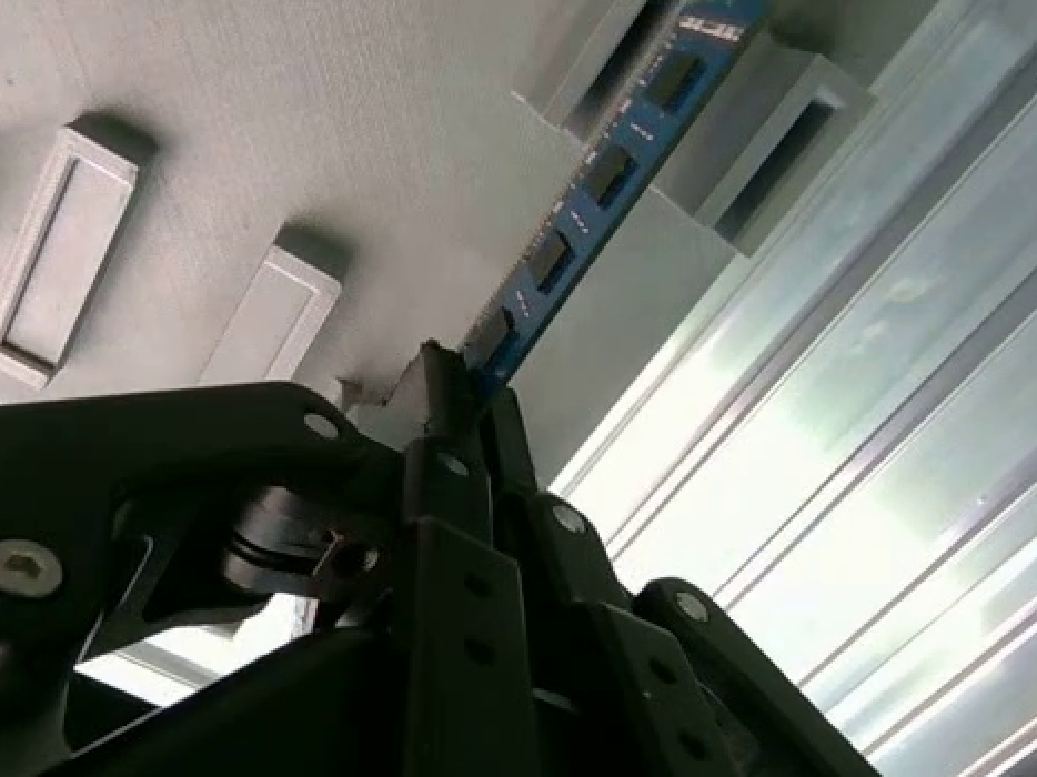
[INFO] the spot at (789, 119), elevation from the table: 0.027 m
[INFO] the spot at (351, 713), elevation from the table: 0.137 m
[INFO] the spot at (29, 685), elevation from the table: 0.142 m
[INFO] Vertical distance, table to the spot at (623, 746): 0.134 m
